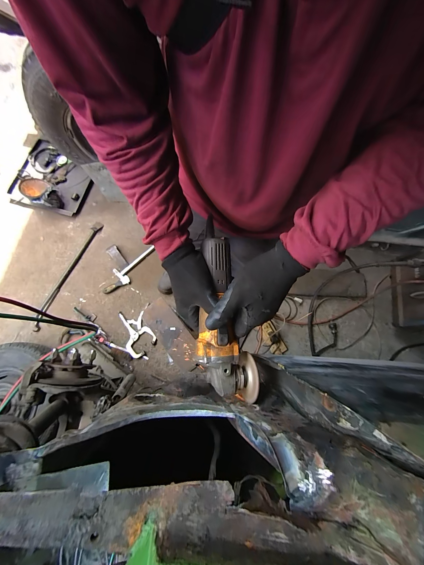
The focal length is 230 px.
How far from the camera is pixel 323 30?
0.17m

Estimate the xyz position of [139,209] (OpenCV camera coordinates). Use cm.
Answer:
(-11.3, -11.4, 35.5)

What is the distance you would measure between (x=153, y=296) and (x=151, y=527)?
3.702 ft

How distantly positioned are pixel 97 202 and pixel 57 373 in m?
1.12

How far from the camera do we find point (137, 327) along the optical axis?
122.4 cm

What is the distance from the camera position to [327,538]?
18.1 centimetres

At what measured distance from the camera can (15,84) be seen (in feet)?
6.07

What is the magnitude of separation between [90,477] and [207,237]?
1.222 ft

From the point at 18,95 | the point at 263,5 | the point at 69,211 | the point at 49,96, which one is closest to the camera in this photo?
the point at 263,5

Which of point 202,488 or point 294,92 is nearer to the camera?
point 202,488

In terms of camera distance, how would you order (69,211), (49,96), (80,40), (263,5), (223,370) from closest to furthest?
1. (263,5)
2. (80,40)
3. (223,370)
4. (49,96)
5. (69,211)

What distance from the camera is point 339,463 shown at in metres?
0.21

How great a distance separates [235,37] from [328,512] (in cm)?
40.1

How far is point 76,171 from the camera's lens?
1.53 m

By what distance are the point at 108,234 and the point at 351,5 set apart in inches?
56.89

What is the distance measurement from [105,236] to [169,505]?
4.674ft

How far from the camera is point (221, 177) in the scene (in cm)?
33.6

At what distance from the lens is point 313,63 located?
0.19 metres

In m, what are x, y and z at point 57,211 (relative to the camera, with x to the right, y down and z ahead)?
(-0.982, -0.453, 1.444)

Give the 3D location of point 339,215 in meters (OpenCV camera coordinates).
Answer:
(0.149, -0.078, 0.267)

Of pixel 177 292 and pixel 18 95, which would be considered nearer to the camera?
pixel 177 292

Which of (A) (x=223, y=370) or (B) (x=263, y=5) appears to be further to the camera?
(A) (x=223, y=370)

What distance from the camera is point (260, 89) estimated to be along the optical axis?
0.21m
